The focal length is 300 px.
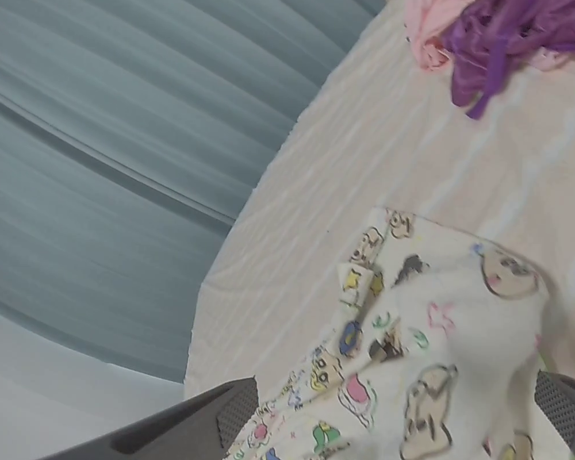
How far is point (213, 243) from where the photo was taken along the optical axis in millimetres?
1697

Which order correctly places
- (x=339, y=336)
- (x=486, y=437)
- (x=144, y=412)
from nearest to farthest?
1. (x=486, y=437)
2. (x=339, y=336)
3. (x=144, y=412)

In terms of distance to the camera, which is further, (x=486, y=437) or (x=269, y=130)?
(x=269, y=130)

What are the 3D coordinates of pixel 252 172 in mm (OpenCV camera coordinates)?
(-181, -284, 1517)

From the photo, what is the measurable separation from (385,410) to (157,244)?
1.70m

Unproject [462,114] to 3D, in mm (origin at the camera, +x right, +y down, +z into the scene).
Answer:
(171, -121, 254)

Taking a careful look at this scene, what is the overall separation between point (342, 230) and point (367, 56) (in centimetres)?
54.8

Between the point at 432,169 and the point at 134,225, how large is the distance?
5.485ft

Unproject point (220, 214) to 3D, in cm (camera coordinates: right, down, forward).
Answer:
(-35.5, -7.9, 162.1)

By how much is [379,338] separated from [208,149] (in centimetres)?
139.9

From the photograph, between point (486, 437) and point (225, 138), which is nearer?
point (486, 437)

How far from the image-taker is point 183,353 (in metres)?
2.15

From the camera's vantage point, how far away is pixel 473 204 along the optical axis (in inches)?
7.86

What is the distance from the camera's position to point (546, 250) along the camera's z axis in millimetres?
131

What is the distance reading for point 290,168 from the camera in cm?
82.4

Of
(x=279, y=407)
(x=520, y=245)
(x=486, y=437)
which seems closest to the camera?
(x=486, y=437)

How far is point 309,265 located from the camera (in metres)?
0.44

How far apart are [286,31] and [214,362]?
127.9 cm

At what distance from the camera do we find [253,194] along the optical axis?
1202 millimetres

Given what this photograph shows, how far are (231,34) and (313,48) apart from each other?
36.5 centimetres

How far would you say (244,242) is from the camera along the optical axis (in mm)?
940

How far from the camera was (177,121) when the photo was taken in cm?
138.1
